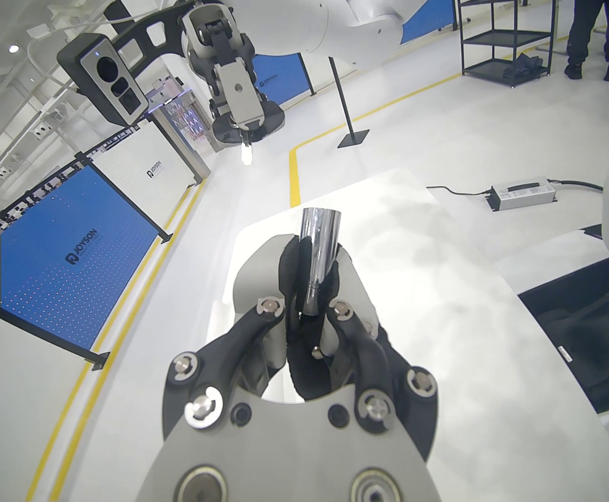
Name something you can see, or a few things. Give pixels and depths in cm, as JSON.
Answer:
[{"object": "lock", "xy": [320, 228], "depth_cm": 10.8}]

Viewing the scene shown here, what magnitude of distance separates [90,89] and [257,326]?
0.229 metres

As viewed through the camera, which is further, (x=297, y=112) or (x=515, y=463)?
(x=297, y=112)

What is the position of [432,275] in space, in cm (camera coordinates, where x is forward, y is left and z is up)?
(42.3, -26.6, -3.8)

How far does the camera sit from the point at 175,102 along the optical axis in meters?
3.938

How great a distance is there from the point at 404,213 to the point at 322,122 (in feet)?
10.294

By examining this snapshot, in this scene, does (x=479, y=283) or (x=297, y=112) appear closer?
(x=479, y=283)

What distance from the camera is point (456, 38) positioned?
3.210 m

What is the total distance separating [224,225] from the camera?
2383mm

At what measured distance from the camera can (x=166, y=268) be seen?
2301 mm

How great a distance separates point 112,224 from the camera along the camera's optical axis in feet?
7.182

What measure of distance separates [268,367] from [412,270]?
43.7 cm

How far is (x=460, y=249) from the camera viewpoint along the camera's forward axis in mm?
431

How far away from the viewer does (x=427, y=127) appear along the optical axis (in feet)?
6.501

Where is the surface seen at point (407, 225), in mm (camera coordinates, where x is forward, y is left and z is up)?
(525, -271, 71)

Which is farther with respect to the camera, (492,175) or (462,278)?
(492,175)

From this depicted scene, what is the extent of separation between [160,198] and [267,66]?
3.318 metres

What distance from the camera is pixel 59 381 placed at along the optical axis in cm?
156.4
